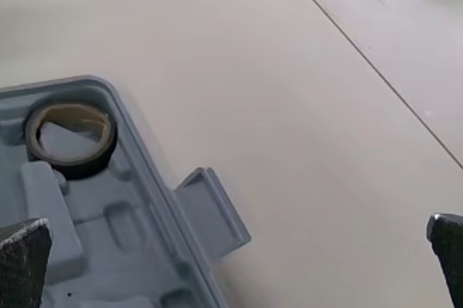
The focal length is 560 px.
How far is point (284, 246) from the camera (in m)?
0.258
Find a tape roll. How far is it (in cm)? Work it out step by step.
Position in the image: (75, 116)
Edges: (26, 140), (116, 140)
Apparent span = 116 - 26 = 90 px
Real span: about 4.1 cm
Depth = focal length * real span / apparent span = 560 * 4.1 / 90 = 25.5 cm
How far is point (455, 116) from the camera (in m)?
0.347
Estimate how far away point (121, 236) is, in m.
0.240
